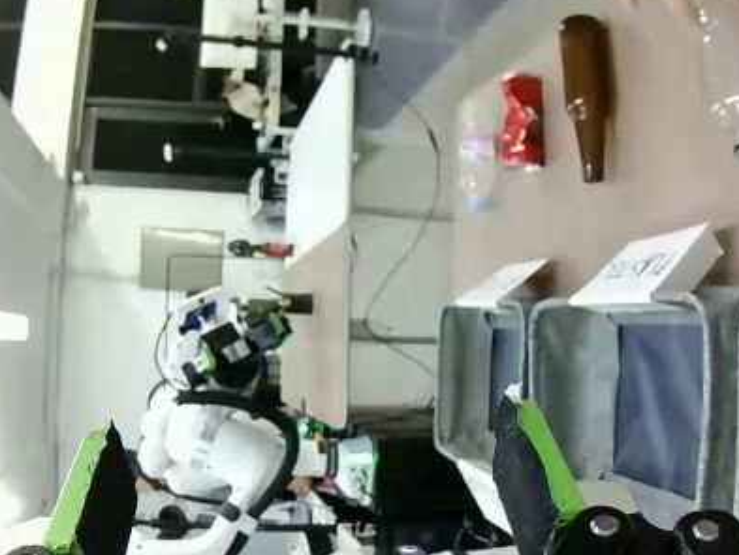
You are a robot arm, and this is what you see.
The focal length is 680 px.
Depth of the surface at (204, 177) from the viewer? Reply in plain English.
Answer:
The z-distance from the camera to the surface at (204, 177) is 577.2 cm.
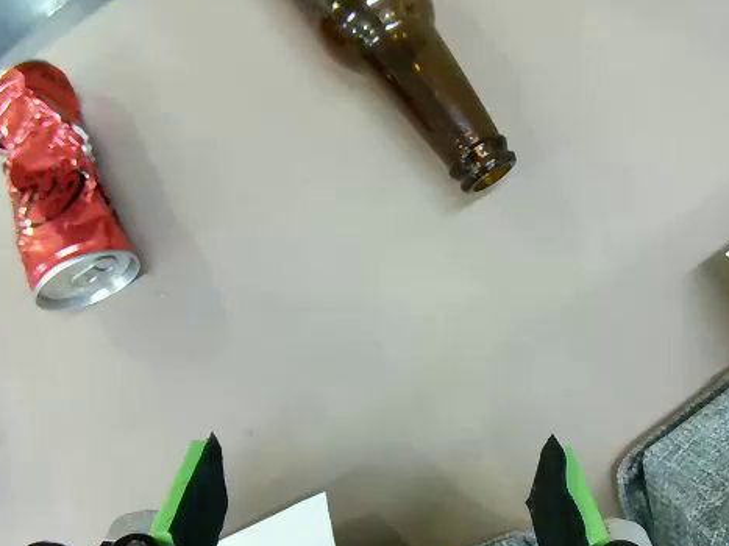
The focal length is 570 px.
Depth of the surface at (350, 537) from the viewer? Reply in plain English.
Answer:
The z-distance from the camera to the surface at (350, 537) is 22.8 cm.
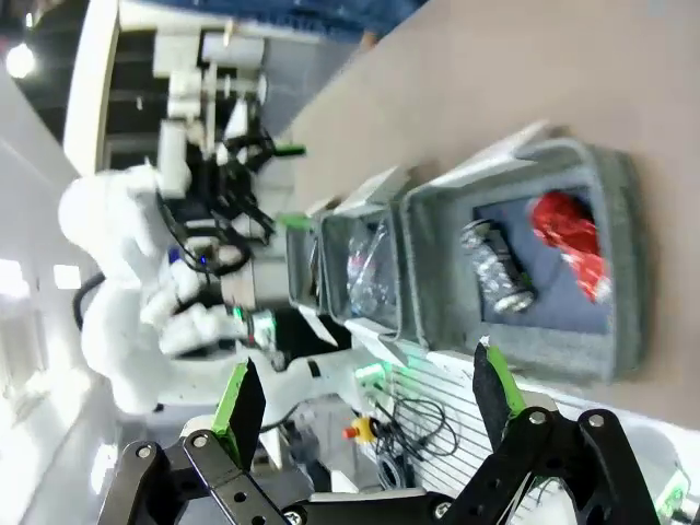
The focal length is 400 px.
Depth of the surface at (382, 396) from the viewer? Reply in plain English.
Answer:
The z-distance from the camera to the surface at (382, 396) is 104.1 cm.
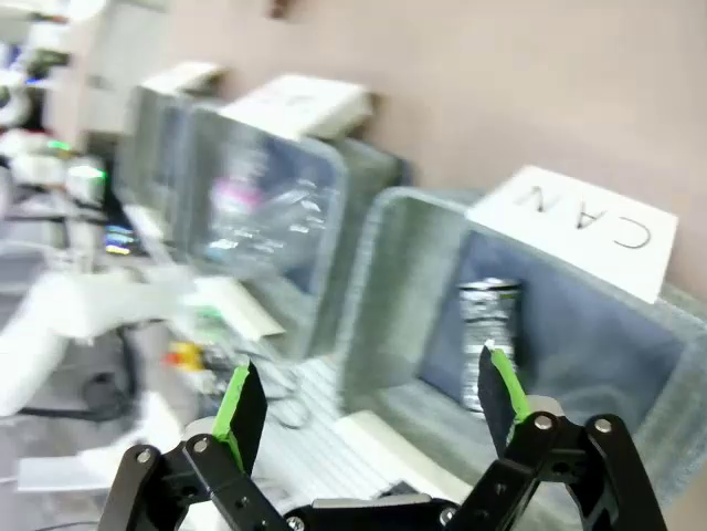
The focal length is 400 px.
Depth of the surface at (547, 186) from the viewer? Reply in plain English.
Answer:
The z-distance from the camera to the surface at (547, 186) is 26.4 cm.
